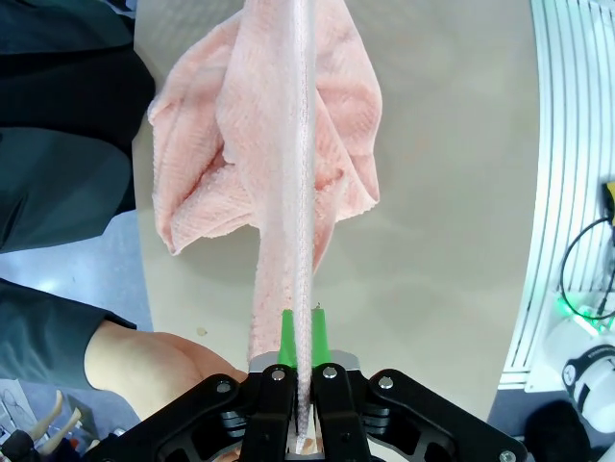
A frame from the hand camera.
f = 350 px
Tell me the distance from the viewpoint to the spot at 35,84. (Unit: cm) 28.5
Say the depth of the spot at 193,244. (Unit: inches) 20.3
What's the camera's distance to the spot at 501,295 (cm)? 44.1
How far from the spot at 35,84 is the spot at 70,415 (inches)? 116.2
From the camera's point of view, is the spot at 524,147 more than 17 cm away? yes
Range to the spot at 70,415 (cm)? 212.9
